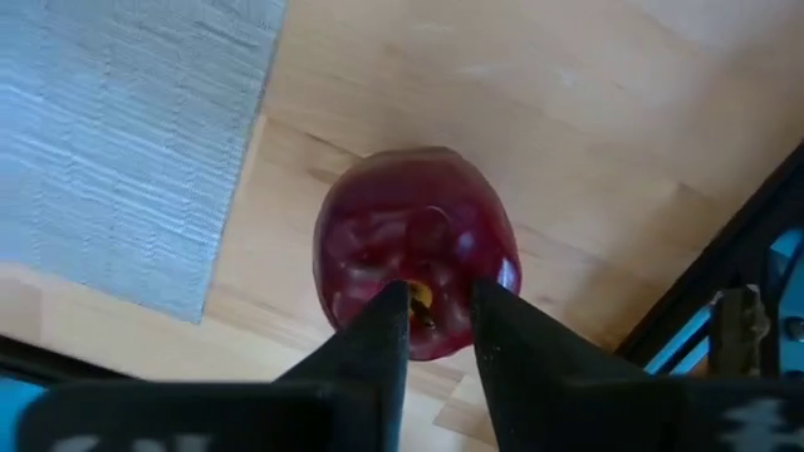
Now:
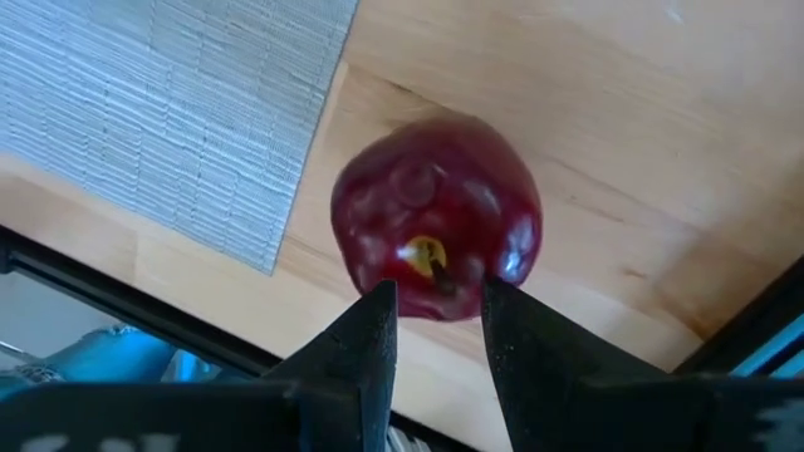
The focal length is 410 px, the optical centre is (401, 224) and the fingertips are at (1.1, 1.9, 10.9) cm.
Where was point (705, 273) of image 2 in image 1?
[606, 295]
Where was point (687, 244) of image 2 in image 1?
[590, 272]
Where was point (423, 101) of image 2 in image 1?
[343, 152]
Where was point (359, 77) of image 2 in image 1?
[279, 129]
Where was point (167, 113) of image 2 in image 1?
[71, 166]
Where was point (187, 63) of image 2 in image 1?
[90, 116]
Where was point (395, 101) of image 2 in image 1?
[316, 152]
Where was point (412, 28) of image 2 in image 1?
[328, 83]
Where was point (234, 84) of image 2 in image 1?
[144, 137]
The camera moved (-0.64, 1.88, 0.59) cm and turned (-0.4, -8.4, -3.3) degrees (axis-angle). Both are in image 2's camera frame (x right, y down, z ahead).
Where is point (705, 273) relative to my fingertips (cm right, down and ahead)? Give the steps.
Match in image 1: (606, 295)
Lens distortion: small
With the camera's turn undone = (606, 295) rotated by (0.4, 8.4, 3.3) degrees = (682, 313)
Parallax in y = 313 - 273 = 40 px
Pixels from centre = 313 - 224 = 89 px
Depth = (focal length · move down - pixels from centre · move ahead) / parallax = (410 · 1.88 - 89 · 0.59) / 40 = (770.8 - 52.51) / 40 = 718.29 / 40 = 18.0 cm
Right of the camera ≈ 13.6 cm
Down from the camera ≈ 2.2 cm
From the fingertips = (right, down, depth) - fingertips = (13.6, 2.2, 18.0) - (1.1, 1.9, 10.9) = (12.5, 0.3, 7.1) cm
Would the fingertips close on that exact spot? no
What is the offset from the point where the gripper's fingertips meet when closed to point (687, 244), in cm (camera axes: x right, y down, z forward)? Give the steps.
Match in image 1: (590, 272)
Lens distortion: small
With the camera's turn undone = (590, 272) rotated by (0.4, 8.4, 3.3) degrees = (665, 287)
Parallax in y = 287 - 244 = 43 px
Pixels from centre = 287 - 224 = 63 px
Depth = (focal length · move down - pixels from centre · move ahead) / parallax = (410 · 1.88 - 63 · 0.59) / 43 = (770.8 - 37.17) / 43 = 733.63 / 43 = 17.1 cm
Right of the camera ≈ 12.1 cm
Down from the camera ≈ 0.8 cm
From the fingertips = (right, down, depth) - fingertips = (12.1, 0.8, 17.1) - (1.1, 1.9, 10.9) = (11.0, -1.1, 6.2) cm
Would the fingertips close on that exact spot? no
